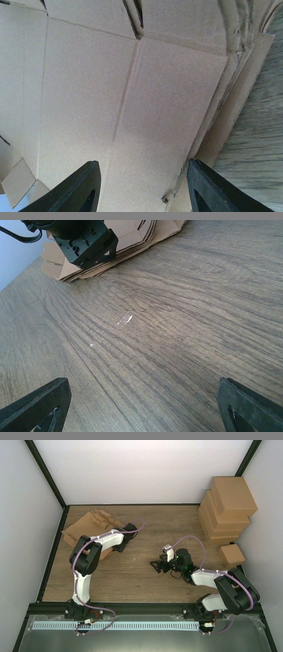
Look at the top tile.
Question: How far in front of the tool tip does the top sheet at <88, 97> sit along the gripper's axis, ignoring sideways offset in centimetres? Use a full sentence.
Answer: The top sheet at <88, 97> lies ahead of the gripper tips, along the gripper axis, by 5.1 cm.

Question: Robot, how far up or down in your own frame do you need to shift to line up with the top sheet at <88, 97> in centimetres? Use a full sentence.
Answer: Aligning the fingers with the top sheet at <88, 97>, as seen in the wrist camera, takes a vertical move of 2.3 cm up.

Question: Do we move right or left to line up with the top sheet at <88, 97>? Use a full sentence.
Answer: For alignment with the top sheet at <88, 97>, the direction of travel is left.

